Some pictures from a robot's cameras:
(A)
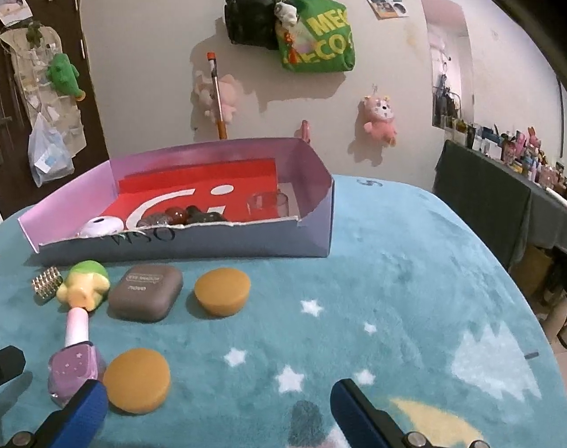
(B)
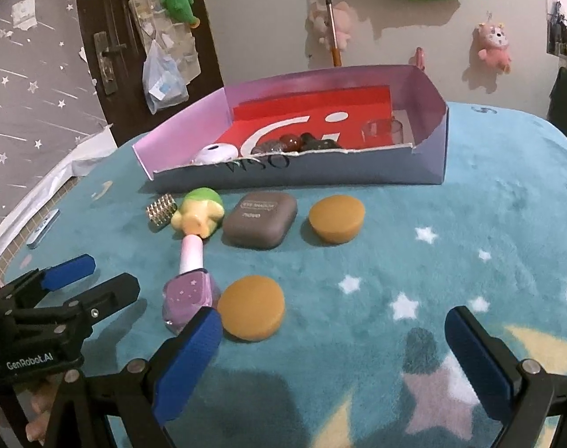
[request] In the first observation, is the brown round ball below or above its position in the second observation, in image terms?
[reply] below
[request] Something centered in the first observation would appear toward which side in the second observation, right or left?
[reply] right
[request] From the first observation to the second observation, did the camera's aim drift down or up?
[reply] down
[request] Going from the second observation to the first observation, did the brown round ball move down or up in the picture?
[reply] down
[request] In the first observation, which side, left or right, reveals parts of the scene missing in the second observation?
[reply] right
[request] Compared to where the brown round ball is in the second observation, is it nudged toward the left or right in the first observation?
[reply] left
